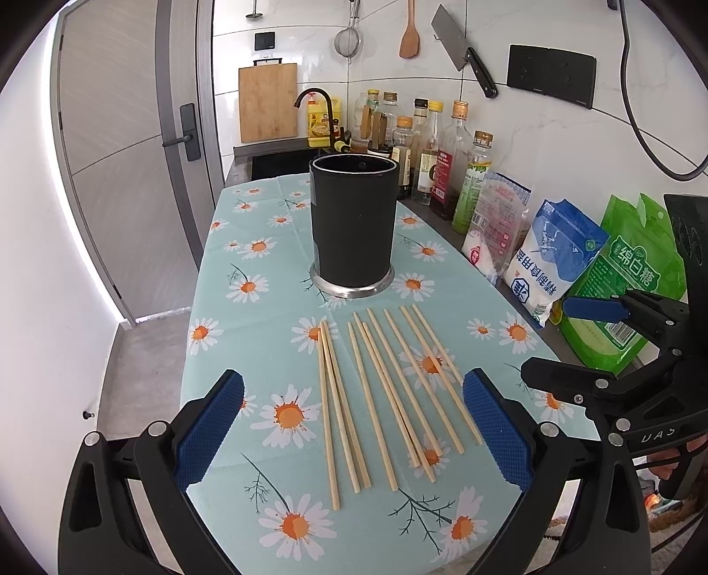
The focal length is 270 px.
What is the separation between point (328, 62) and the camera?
0.879m

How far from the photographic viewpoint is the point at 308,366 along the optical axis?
27.8 centimetres

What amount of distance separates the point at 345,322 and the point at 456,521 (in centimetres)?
24.9

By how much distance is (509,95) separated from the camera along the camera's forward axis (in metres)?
0.331

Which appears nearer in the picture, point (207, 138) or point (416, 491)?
point (416, 491)

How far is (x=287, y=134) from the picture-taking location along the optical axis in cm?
105.2

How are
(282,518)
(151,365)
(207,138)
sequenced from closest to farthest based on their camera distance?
1. (282,518)
2. (207,138)
3. (151,365)

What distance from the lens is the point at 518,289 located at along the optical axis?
0.351 m

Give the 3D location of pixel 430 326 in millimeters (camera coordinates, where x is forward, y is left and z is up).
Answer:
(325, -91, -37)

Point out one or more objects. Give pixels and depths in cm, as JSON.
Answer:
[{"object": "tall black utensil holder", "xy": [352, 227], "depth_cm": 30.1}, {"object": "floor", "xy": [147, 344], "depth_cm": 130.0}, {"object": "daisy tablecloth", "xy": [247, 319], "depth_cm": 32.5}, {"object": "tap", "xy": [330, 118], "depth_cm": 94.1}]

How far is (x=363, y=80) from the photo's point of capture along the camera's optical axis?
32.74 inches

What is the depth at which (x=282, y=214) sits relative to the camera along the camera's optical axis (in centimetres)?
54.3

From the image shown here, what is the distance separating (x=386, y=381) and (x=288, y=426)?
10.7cm

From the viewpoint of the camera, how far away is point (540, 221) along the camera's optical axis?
315 mm

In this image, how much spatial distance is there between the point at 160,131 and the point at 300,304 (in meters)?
1.206

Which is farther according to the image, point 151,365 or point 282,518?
point 151,365

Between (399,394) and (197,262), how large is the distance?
1.449 m

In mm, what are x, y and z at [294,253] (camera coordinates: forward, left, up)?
(435, 99, 70)
